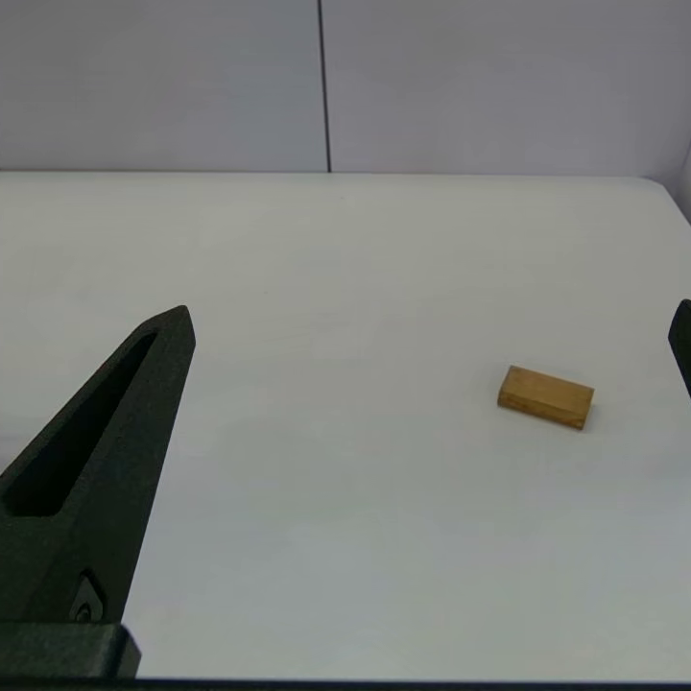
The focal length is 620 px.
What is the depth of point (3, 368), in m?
0.471
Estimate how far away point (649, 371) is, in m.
0.451
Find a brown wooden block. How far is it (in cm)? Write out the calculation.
Pixel: (539, 394)
Edge pixels: (502, 384), (588, 409)
Span in pixels = √((588 − 502)² + (409 − 384)²) = 90 px
Real span ≈ 5.8 cm
Distance from the camera = focal length × real span / span in pixels = 620 × 5.8 / 90 = 40.0 cm
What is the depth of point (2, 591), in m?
0.065
